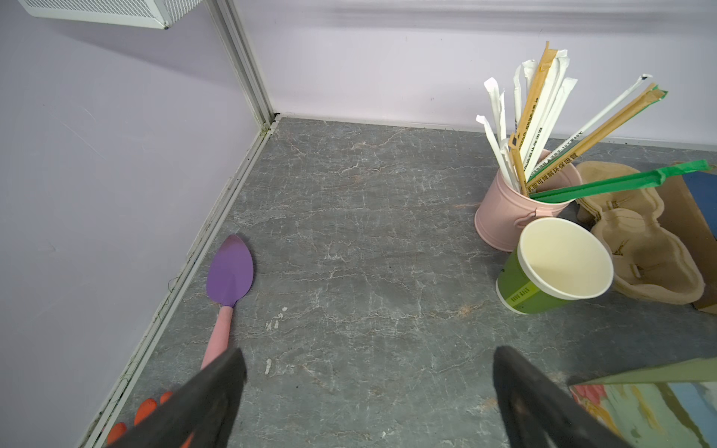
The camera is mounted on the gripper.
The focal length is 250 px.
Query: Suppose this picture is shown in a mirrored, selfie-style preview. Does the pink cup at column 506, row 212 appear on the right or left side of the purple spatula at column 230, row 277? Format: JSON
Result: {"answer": "left"}
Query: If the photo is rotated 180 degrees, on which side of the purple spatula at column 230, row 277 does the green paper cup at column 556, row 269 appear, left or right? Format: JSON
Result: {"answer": "left"}
